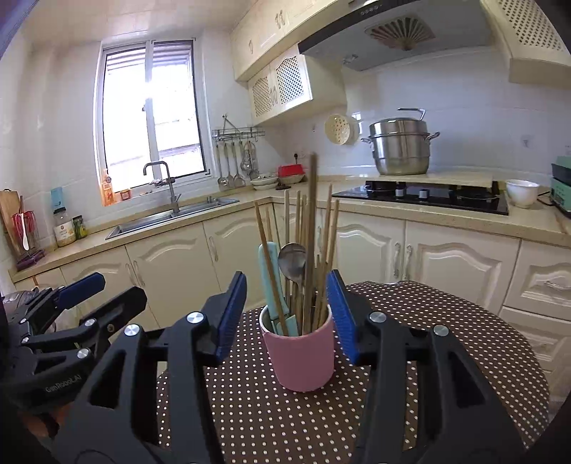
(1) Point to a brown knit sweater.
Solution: I don't see a brown knit sweater.
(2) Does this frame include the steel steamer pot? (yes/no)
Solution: yes
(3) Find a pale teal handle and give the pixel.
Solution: [266, 275]
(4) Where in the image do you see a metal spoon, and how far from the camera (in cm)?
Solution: [293, 261], 26 centimetres
